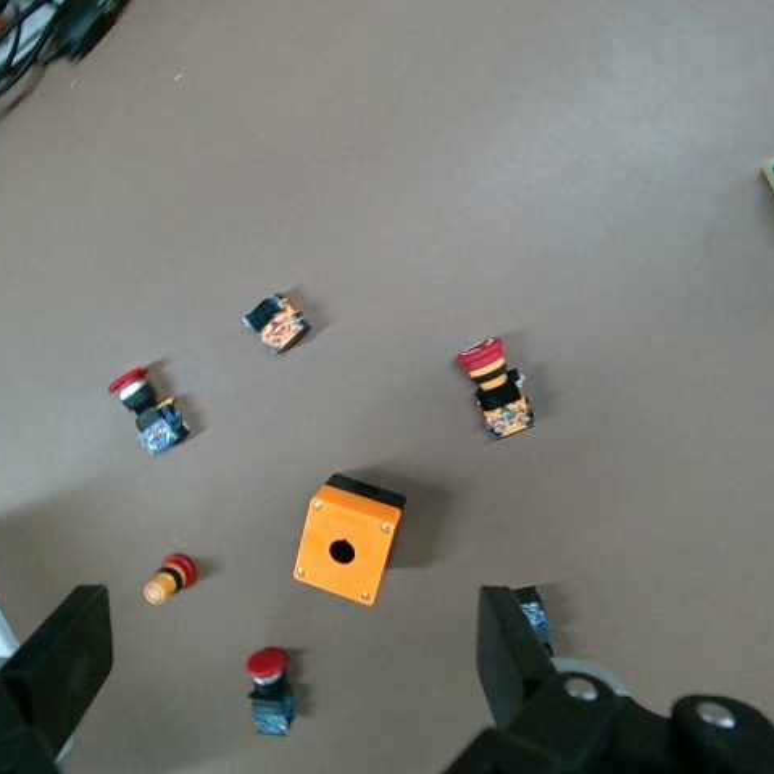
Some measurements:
Is the orange box's width under 7 inches? Format: JSON
Answer:
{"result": true}
Checking: how far is the orange box at (350, 540) from the red push button at (268, 687) in inches? Format: JSON
Answer:
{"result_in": 8}
Could you estimate how far the red push button is from the camera in inches? Format: JSON
Answer:
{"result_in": 24}
The orange box — depth in inches? Format: JSON
Answer:
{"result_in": 20}
